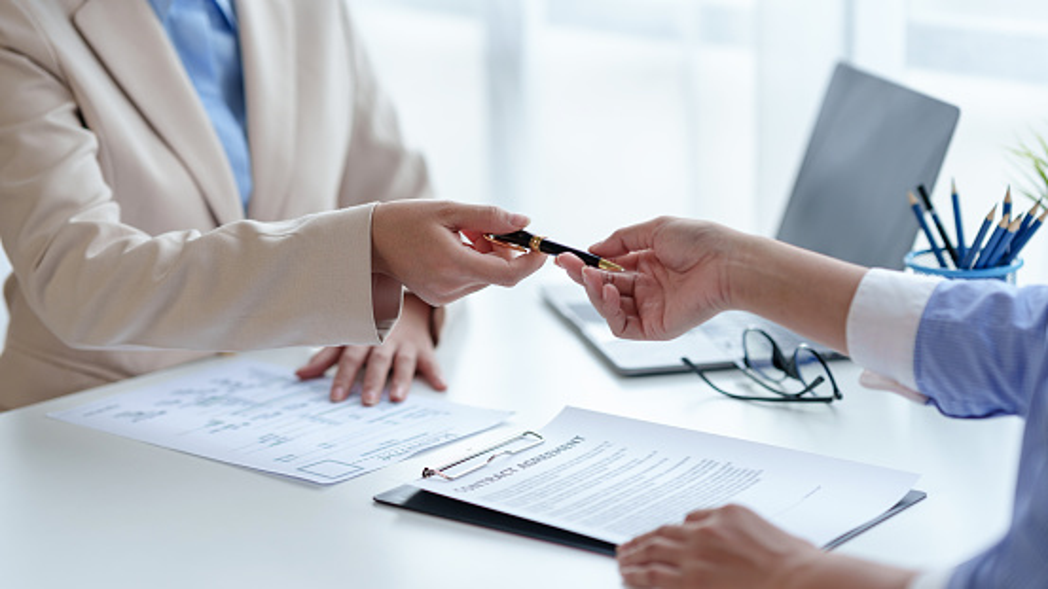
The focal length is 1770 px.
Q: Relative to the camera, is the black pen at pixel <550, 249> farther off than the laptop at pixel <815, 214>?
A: No.
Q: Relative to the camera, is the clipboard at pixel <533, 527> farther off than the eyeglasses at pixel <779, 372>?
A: No.
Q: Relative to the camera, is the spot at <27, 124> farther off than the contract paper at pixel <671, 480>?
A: Yes.
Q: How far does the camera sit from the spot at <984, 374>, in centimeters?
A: Approximately 107.1 centimeters.
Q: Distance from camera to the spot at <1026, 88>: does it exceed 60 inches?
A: Yes.
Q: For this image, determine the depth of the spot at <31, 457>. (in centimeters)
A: The camera is 121.7 centimeters from the spot at <31, 457>.
